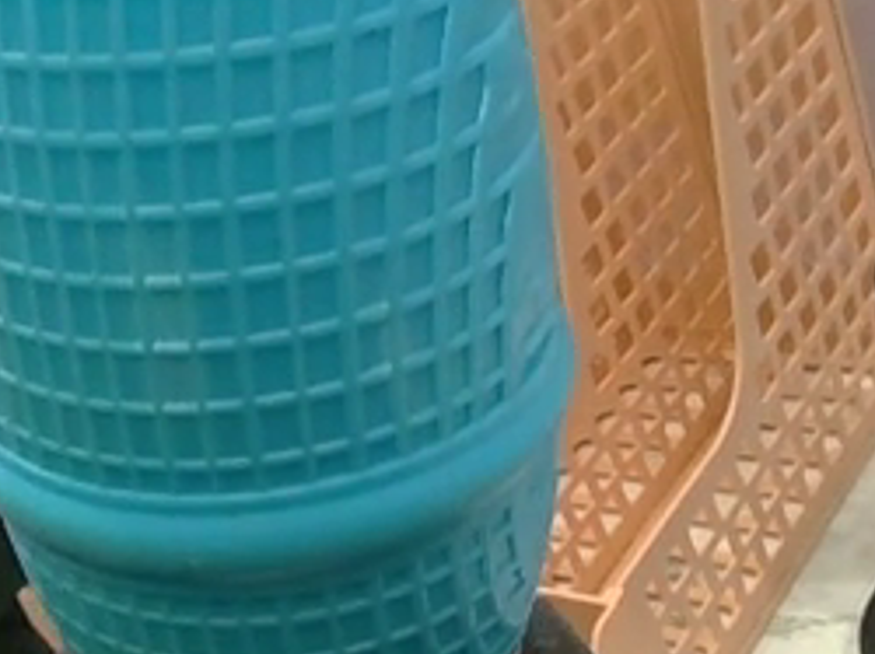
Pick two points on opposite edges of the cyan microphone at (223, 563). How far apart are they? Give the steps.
Real size: about 3.7 cm
Edge pixels: (35, 589), (552, 520)
Size in the image = sqrt((552 - 35)^2 + (589 - 520)^2) = 522 px
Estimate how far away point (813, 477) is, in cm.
59.0
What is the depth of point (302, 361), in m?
0.080
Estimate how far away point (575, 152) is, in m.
0.582
